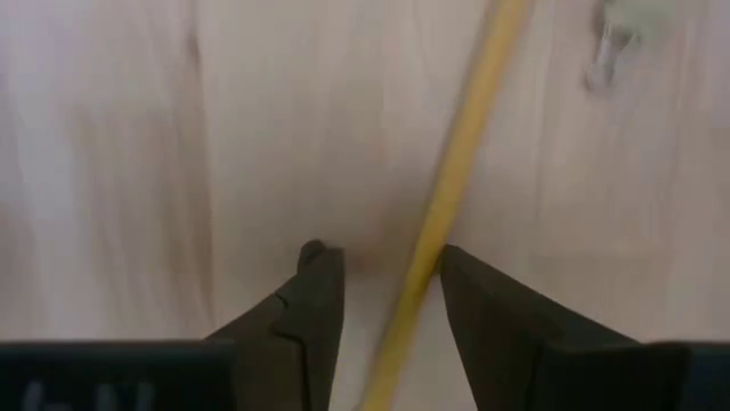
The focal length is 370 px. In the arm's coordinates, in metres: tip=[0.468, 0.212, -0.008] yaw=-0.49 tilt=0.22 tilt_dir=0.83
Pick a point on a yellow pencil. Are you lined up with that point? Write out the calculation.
Yellow pencil: at (449, 195)
Going straight down, the gripper lands at: (401, 267)
Error right in the image ≈ 0.012 m
Error up in the image ≈ 0.021 m
Image right, in the arm's axes = (cos(yaw), sin(yaw)) = (cos(-0.49), sin(-0.49)) = (0.882, -0.471)
Image up, in the arm's axes = (-sin(yaw), cos(yaw)) = (0.471, 0.882)
Move = error right × image right + error up × image up = 0.012 × (0.882, -0.471) + 0.021 × (0.471, 0.882) = (0.020, 0.013) m
New position = tip + move = (0.468, 0.212) + (0.020, 0.013) = (0.488, 0.225) m
Length of the move = √(0.020² + 0.013²) = 0.024 m
Lined up (within 0.02 m)? 0.024 ≥ 0.02, so no
